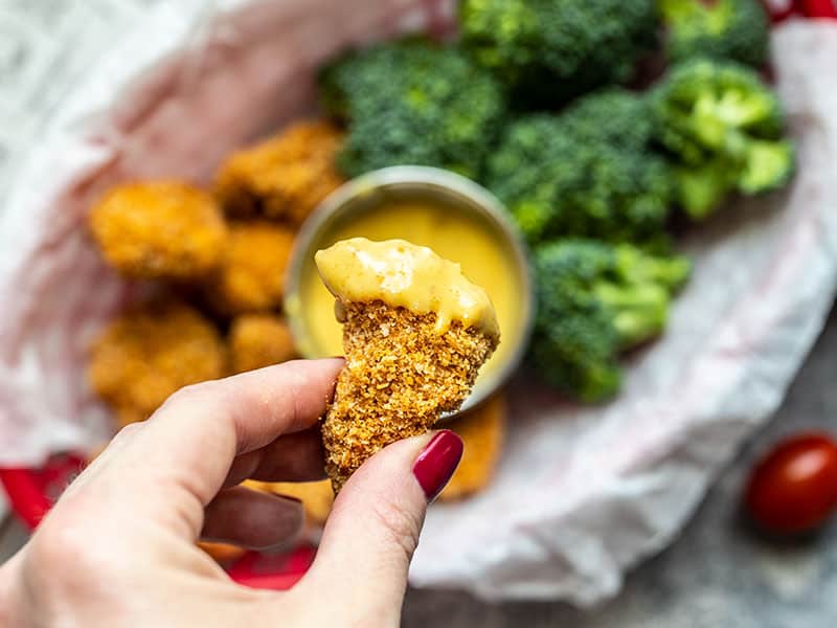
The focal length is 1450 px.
the camera and the breaded chicken nugget located at (x=400, y=344) more than 760 mm apart?
(a) No
(b) Yes

(a) No

the camera and the green broccoli located at (x=412, y=108) more than 1000 mm apart?
(a) Yes
(b) No

(b) No

the camera and the bowl rim located at (x=434, y=186) more than 290 mm apart?
(a) No
(b) Yes

(b) Yes

